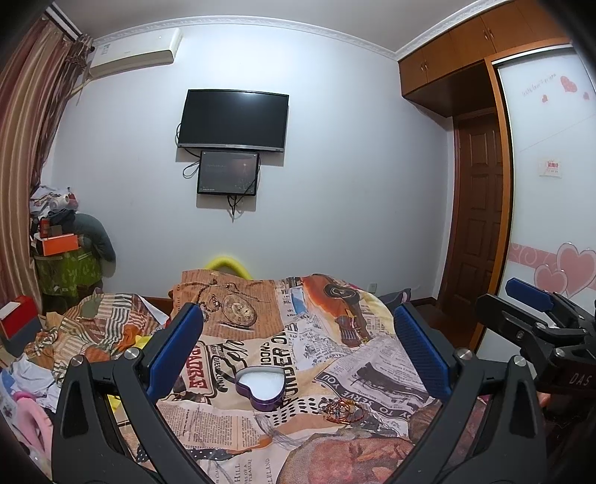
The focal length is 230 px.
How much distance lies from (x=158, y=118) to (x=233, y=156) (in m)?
0.699

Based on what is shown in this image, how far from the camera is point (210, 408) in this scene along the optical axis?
0.295 meters

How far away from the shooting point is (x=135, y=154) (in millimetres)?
1271

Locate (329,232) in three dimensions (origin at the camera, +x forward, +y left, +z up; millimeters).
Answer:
(1731, -230, 60)

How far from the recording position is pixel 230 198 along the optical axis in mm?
1515

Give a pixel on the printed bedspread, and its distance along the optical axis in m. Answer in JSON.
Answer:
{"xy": [231, 424], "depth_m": 0.271}

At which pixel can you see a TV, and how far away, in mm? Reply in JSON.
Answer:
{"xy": [234, 120], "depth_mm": 1353}

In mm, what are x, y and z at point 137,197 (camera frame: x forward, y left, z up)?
(1330, 1161, 306)

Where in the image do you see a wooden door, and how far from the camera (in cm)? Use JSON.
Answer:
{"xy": [481, 223], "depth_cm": 157.1}

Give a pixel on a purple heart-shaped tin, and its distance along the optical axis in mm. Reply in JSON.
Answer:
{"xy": [261, 387], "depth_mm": 364}

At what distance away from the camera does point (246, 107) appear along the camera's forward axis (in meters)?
1.356

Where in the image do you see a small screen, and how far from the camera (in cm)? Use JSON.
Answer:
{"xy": [228, 172], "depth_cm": 140.8}

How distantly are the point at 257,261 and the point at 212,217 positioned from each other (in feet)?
1.467

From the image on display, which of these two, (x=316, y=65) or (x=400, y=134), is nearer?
(x=316, y=65)

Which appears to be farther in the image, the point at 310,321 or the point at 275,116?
the point at 275,116

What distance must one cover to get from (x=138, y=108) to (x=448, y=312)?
3309 millimetres

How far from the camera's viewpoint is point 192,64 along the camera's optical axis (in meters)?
1.242

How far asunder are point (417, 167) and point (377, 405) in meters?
2.062

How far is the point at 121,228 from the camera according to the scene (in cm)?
132.4

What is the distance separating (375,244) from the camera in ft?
6.088

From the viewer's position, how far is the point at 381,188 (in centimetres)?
178.8

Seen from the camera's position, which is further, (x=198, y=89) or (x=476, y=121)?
(x=476, y=121)

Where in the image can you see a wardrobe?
(551,186)
